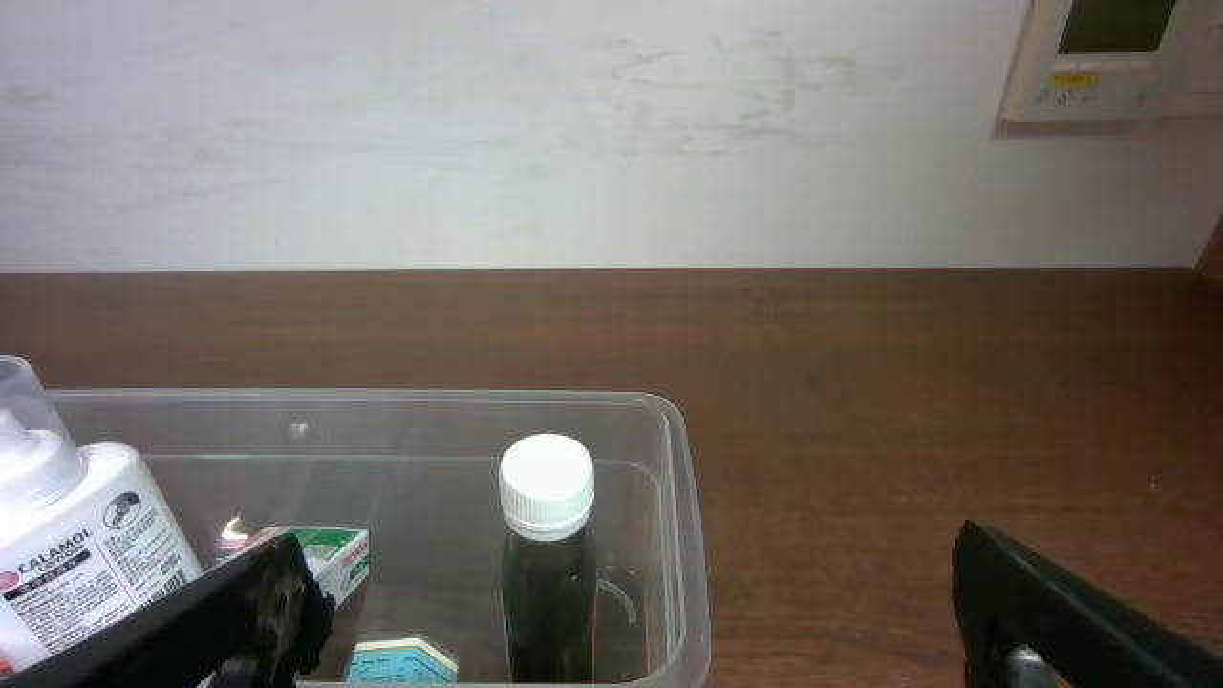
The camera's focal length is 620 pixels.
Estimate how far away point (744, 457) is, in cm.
37.3
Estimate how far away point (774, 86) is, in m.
0.542
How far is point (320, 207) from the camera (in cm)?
61.6
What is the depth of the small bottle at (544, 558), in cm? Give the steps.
Physical size ~ 3.1 cm
Opposite edges: (503, 559), (594, 558)
Apparent size = sqrt((594 - 503)**2 + (559 - 558)**2) = 91 px
Distance from the camera = focal length * physical size / apparent size = 620 * 3.1 / 91 = 21.1 cm
